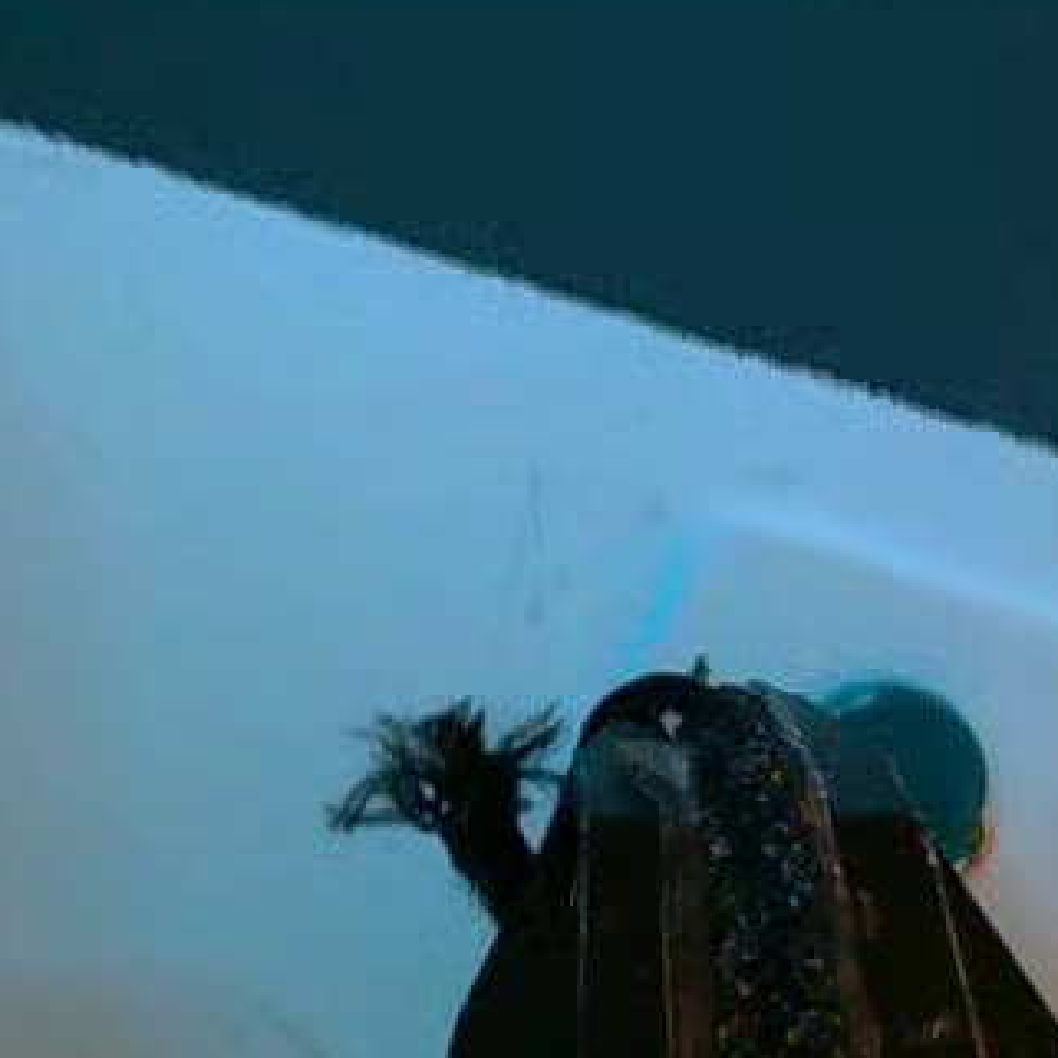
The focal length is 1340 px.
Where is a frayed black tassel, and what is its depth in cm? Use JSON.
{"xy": [456, 786], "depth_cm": 14.1}
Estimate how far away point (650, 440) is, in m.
0.147
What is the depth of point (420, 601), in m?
0.147
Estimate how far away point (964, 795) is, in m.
0.137
